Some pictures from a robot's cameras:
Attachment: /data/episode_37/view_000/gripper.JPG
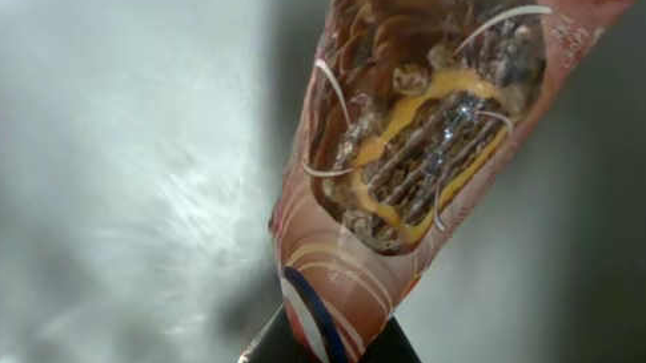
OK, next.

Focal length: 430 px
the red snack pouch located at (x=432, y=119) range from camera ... 6.4 centimeters
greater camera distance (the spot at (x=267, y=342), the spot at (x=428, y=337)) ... The spot at (x=428, y=337)
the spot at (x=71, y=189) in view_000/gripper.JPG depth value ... 13.5 centimeters
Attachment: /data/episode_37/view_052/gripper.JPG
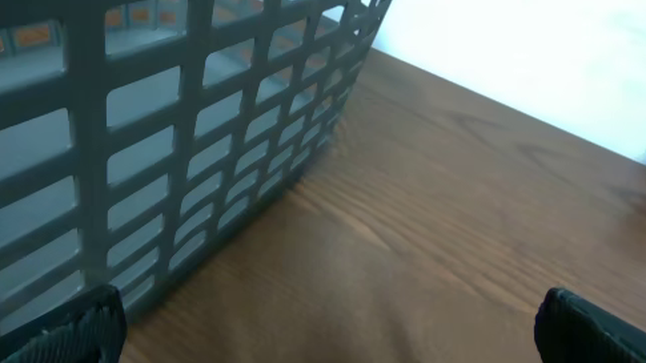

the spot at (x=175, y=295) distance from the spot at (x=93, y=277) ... 10.9 centimeters
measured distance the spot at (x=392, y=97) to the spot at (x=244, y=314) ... 33.1 centimeters
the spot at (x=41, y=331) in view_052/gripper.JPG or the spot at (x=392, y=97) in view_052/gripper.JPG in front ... The spot at (x=41, y=331) in view_052/gripper.JPG
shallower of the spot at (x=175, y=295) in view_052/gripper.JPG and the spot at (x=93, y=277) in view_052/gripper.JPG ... The spot at (x=93, y=277) in view_052/gripper.JPG
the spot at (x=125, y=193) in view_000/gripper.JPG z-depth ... 13.6 centimeters
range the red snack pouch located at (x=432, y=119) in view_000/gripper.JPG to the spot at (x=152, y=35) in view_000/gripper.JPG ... 9.3 centimeters
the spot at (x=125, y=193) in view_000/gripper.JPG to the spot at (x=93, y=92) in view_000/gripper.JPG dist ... 3.2 centimeters
